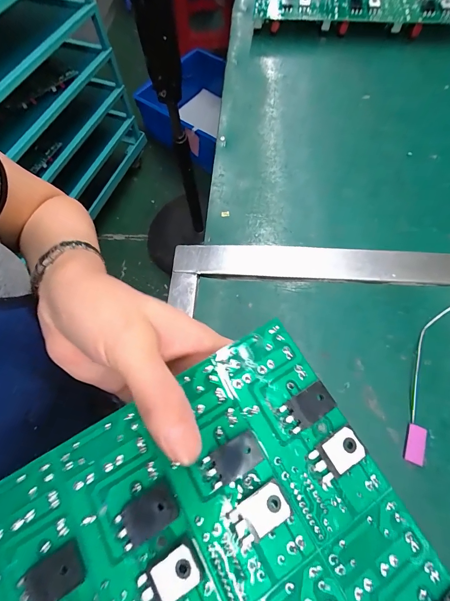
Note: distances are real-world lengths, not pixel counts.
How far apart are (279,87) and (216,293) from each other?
0.991ft

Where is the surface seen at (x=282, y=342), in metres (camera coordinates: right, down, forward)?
(0.032, 0.022, 0.176)

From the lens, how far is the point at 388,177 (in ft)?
1.007

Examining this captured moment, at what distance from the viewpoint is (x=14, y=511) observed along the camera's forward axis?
0.151 metres

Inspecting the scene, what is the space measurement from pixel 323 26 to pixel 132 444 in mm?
552

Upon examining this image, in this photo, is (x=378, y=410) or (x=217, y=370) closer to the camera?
(x=217, y=370)

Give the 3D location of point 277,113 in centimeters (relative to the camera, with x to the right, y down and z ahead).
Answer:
(6.6, -23.5, 36.7)

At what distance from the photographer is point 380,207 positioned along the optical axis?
29.4cm

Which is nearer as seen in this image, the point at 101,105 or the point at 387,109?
the point at 387,109

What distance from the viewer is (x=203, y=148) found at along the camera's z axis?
3.976ft

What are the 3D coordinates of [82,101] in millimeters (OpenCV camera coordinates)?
(-549, -775, 1129)

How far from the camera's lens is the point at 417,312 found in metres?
0.269

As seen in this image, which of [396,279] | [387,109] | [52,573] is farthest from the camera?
[387,109]

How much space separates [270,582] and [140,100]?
1.523 metres

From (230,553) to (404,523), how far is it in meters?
0.079

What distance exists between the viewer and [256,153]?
1.116 feet

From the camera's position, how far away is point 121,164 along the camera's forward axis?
1.364 meters

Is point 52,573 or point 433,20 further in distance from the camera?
point 433,20

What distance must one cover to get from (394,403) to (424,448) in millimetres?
33

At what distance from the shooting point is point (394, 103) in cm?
35.5

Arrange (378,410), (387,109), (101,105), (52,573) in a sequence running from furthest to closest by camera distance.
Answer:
(101,105)
(387,109)
(378,410)
(52,573)

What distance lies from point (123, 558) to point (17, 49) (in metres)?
1.439

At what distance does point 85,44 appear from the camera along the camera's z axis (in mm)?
952
